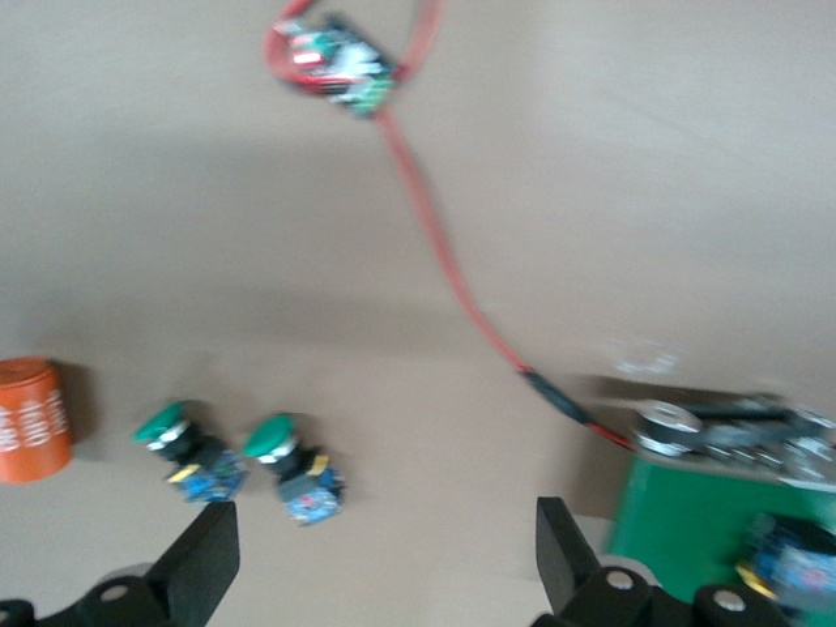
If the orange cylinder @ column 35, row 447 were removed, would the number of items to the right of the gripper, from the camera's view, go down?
no
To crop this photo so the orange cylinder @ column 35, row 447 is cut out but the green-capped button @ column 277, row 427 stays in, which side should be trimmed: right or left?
left
